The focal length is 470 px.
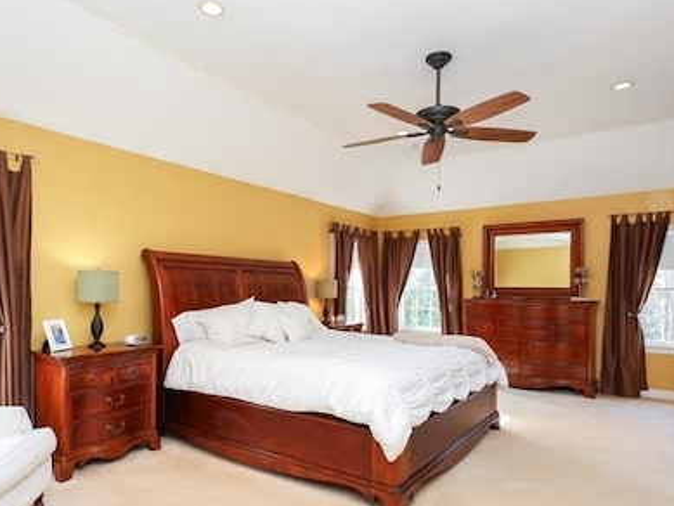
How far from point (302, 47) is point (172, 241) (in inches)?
86.1

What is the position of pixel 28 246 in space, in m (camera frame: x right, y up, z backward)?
(-2.27, 0.04, -3.34)

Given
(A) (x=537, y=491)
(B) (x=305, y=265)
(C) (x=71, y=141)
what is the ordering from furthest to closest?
1. (B) (x=305, y=265)
2. (C) (x=71, y=141)
3. (A) (x=537, y=491)

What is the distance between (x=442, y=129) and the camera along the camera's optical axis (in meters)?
3.60

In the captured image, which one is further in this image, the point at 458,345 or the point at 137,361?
the point at 458,345

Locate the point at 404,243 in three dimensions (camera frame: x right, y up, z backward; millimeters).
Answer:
(1053, 124, -7693)

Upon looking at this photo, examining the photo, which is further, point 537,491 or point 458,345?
point 458,345

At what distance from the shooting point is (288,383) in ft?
10.4

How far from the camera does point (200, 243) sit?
16.0 ft

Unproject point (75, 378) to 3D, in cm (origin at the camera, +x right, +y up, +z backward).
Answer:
(-185, -89, -314)

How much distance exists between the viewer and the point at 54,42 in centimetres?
317

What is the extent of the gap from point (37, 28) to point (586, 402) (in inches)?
251

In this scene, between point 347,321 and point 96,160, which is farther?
point 347,321

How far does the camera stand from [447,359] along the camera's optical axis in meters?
3.70

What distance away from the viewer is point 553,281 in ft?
21.7

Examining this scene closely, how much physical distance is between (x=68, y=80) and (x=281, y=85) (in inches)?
68.1

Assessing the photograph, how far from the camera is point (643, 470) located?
11.7 ft

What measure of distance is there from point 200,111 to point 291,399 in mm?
2743

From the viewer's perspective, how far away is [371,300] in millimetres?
7552

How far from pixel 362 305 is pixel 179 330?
390 cm

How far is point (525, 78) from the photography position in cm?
430

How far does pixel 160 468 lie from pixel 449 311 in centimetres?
495

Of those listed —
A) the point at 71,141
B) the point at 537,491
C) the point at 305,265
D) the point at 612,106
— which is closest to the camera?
the point at 537,491
